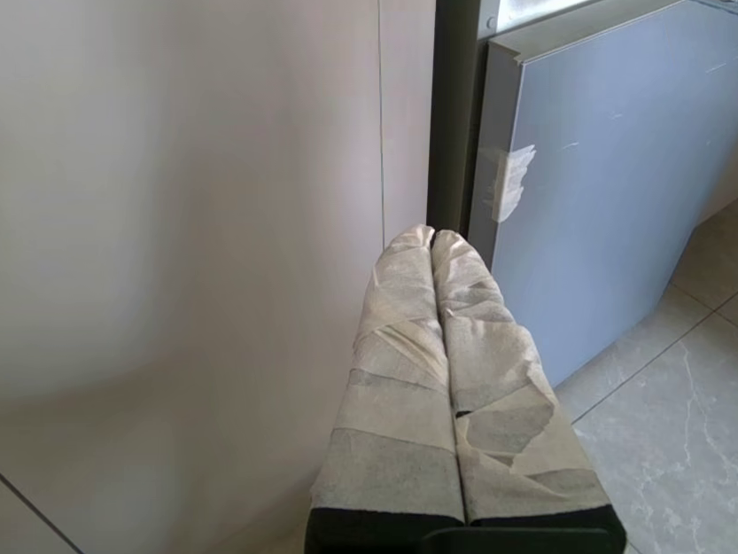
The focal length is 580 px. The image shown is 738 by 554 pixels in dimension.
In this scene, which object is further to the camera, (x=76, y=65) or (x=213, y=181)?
(x=213, y=181)

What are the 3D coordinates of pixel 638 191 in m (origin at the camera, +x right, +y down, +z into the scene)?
(0.394, -0.126, 0.851)

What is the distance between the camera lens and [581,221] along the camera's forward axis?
793 mm

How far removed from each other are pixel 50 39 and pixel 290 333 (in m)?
0.41

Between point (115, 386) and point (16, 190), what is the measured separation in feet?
0.78

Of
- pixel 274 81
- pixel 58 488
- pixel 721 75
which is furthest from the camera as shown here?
pixel 721 75

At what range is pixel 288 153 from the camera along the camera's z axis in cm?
54.2

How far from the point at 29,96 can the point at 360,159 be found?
0.997 ft

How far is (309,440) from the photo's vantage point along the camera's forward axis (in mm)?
876

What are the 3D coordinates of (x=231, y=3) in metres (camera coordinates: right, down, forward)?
(-0.102, -0.201, 0.427)

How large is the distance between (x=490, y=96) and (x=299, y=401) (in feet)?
1.52

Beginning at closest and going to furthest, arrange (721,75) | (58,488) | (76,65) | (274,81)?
(76,65) → (274,81) → (58,488) → (721,75)

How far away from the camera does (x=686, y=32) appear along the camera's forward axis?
67.5 cm

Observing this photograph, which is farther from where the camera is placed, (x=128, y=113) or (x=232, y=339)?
(x=232, y=339)

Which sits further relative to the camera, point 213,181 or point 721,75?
point 721,75

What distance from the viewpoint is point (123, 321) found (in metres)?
0.54

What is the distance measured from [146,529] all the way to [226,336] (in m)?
0.32

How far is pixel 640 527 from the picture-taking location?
992 millimetres

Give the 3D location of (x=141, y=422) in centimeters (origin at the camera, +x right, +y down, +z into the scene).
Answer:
(-25.0, 15.8, 63.6)

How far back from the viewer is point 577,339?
42.30 inches

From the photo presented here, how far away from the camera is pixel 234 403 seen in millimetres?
713

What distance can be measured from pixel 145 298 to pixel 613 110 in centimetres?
55.3

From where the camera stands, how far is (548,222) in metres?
0.74
